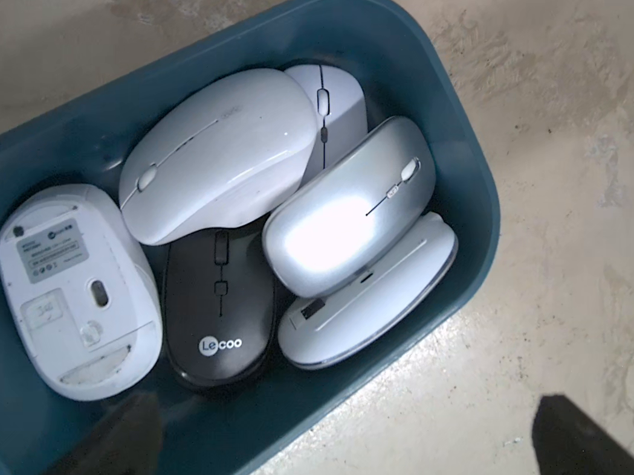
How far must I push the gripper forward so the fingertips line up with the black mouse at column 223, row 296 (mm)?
99mm.
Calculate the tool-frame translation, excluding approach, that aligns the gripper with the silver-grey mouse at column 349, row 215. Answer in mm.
2mm left and 24mm down.
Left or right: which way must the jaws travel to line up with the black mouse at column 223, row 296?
Left.
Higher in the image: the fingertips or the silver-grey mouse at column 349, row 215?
The silver-grey mouse at column 349, row 215.
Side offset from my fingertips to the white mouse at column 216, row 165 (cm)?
6.4cm left.
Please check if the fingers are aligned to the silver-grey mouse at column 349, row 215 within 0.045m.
Yes.
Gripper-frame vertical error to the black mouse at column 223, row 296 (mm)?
53mm down.
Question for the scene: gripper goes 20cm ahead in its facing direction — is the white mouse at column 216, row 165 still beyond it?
No.
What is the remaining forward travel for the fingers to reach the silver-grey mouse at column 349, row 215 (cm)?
12.5cm.
